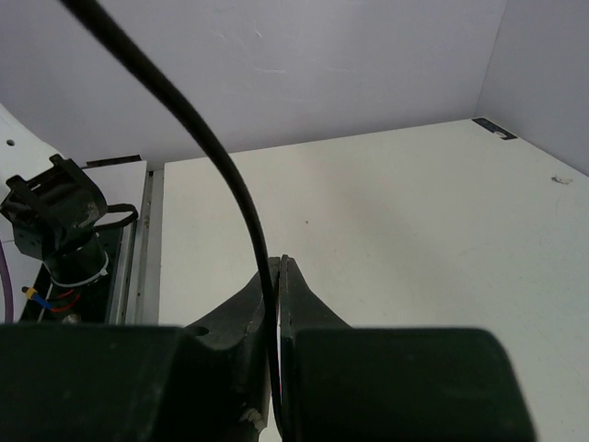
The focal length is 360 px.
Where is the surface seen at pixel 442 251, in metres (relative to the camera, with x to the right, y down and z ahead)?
(0.195, 0.033, 0.474)

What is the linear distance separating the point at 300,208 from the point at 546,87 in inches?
20.22

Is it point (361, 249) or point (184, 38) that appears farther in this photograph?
point (184, 38)

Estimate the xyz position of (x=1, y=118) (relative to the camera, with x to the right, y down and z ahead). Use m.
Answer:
(-0.274, -0.101, 0.333)

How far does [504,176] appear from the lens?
0.61 m

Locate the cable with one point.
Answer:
[235,185]

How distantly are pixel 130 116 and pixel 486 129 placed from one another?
71.2 cm

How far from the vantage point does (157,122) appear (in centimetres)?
66.3

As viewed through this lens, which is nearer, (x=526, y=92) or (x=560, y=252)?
(x=560, y=252)

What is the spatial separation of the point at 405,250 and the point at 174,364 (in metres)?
0.47

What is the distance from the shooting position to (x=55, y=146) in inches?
25.29

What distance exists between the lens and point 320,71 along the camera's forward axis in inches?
26.86

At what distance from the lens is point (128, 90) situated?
0.62m

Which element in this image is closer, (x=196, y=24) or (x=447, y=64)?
(x=196, y=24)

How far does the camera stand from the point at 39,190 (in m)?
0.34

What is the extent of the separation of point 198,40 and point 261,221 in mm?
330

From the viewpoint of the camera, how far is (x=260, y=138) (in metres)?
0.73

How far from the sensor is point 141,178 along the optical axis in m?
0.64
